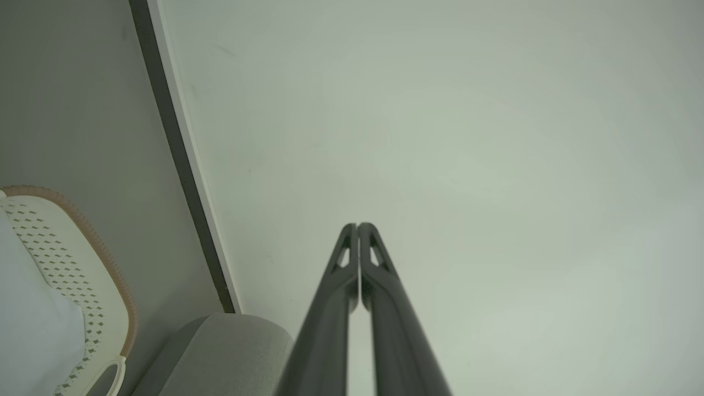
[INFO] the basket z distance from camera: 14.1 inches
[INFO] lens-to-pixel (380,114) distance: 24.3 inches
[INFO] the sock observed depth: not in the image
